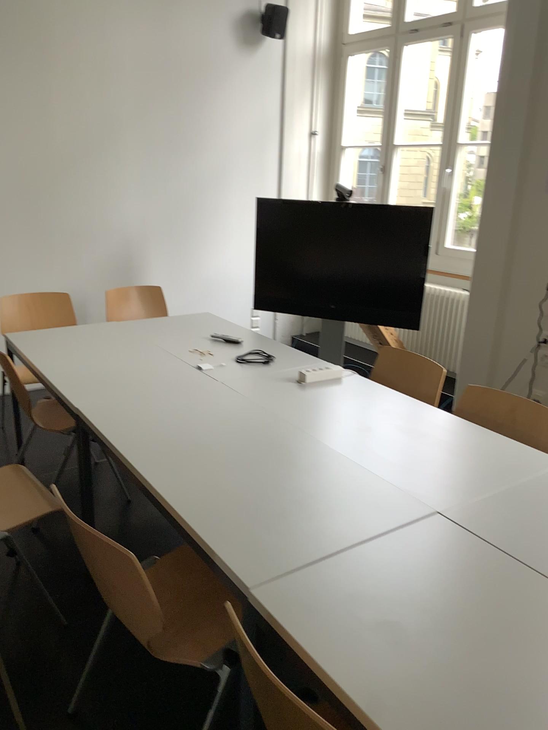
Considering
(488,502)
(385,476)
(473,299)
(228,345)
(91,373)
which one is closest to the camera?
(488,502)

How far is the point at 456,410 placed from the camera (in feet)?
7.87

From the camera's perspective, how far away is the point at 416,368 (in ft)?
8.96

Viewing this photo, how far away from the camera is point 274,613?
4.03 feet

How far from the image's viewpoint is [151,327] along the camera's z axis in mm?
3318

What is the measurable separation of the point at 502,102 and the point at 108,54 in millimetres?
2612

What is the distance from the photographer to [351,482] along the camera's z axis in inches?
69.3

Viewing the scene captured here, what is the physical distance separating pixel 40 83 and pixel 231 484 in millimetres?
3390

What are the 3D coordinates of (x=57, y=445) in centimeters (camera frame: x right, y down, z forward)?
(-113, 46, 318)

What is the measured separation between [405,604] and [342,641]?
0.18 m

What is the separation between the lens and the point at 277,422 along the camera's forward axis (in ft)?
7.12

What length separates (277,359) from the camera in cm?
289

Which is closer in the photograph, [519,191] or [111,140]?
[519,191]

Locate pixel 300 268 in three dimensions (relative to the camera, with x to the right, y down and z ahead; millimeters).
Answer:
(198, -657, 4488)

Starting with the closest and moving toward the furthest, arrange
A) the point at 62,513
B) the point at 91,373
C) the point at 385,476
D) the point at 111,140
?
the point at 385,476 → the point at 62,513 → the point at 91,373 → the point at 111,140

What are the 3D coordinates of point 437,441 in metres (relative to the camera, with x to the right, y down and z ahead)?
(0.56, 0.29, 2.07)

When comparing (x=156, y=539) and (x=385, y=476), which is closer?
(x=385, y=476)

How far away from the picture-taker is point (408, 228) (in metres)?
4.14

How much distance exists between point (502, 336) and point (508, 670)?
281 cm

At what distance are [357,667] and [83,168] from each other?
3.96 meters

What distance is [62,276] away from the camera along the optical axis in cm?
436

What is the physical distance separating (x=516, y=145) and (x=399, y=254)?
1.04 metres

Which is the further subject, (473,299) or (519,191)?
(473,299)
